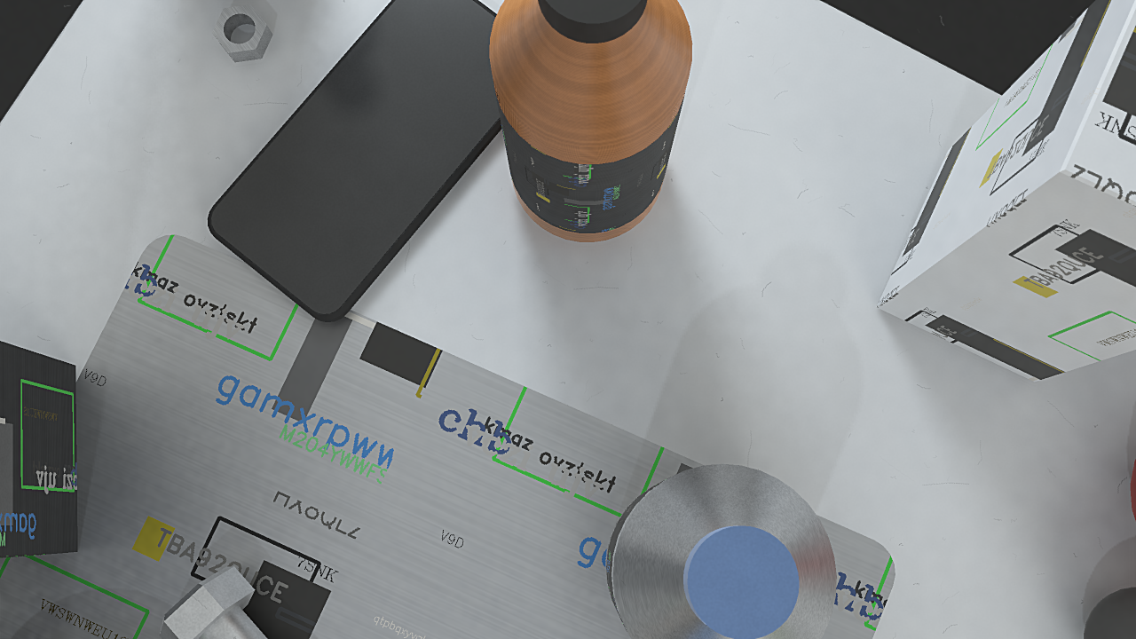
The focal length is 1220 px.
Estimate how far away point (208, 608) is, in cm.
42.9
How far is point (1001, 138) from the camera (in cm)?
38.9
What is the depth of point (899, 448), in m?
0.468
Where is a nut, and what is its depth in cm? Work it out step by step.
Position in the image: (233, 21)
Edges: (224, 9), (261, 57)
Span in the image = sqrt((261 - 224)^2 + (57 - 9)^2) = 61 px
True span ≈ 2.4 cm
Depth = focal length * true span / span in the image = 1220 * 2.4 / 61 = 48.0 cm
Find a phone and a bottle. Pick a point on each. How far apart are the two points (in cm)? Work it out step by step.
Phone: at (366, 155), depth ≈ 48.0 cm
Bottle: at (722, 564), depth ≈ 32.7 cm
Difference across the image ≈ 17.8 cm
Depth difference = 48.0 - 32.7 = 15.3 cm
Total distance = sqrt(difference across the image^2 + depth difference^2) = sqrt(17.8^2 + 15.3^2) = 23.5 cm
